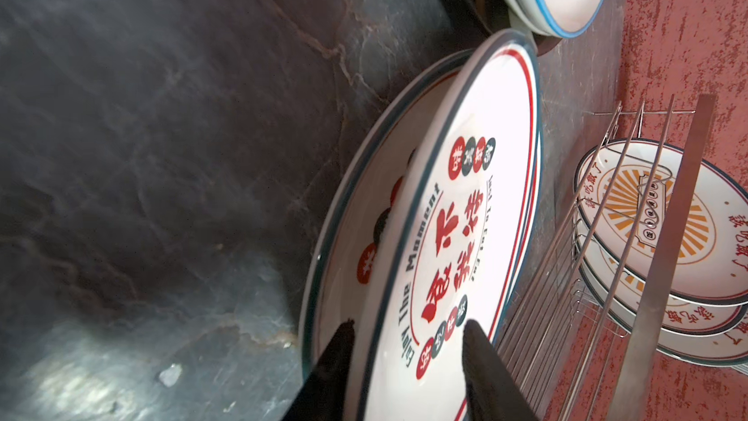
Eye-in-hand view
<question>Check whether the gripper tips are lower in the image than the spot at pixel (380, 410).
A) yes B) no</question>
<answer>B) no</answer>
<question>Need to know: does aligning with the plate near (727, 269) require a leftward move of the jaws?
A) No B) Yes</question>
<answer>A) No</answer>
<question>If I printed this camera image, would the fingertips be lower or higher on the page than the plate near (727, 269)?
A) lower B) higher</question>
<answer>A) lower</answer>
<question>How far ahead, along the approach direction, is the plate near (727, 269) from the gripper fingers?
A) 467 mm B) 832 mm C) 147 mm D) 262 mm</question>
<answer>C) 147 mm</answer>
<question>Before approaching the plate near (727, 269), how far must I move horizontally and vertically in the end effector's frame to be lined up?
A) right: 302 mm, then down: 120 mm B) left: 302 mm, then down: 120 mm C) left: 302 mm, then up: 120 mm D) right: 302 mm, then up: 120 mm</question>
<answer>A) right: 302 mm, then down: 120 mm</answer>
